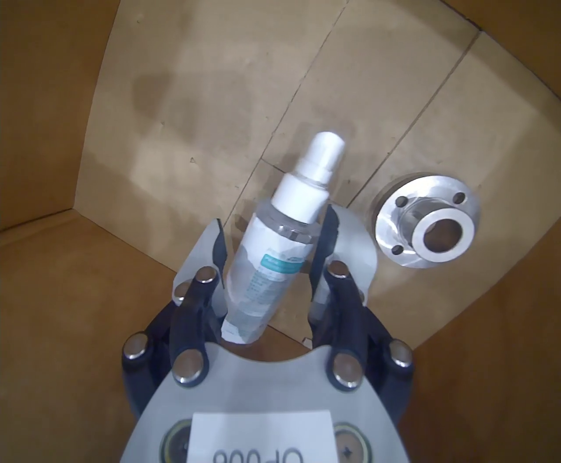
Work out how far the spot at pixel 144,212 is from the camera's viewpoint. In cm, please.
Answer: Roughly 14.9 centimeters from the viewpoint.
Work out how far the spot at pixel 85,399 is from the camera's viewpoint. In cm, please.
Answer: Roughly 8.2 centimeters from the viewpoint.
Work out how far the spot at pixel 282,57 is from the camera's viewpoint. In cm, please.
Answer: Roughly 10.4 centimeters from the viewpoint.
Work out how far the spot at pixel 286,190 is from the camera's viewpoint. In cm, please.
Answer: Roughly 10.0 centimeters from the viewpoint.
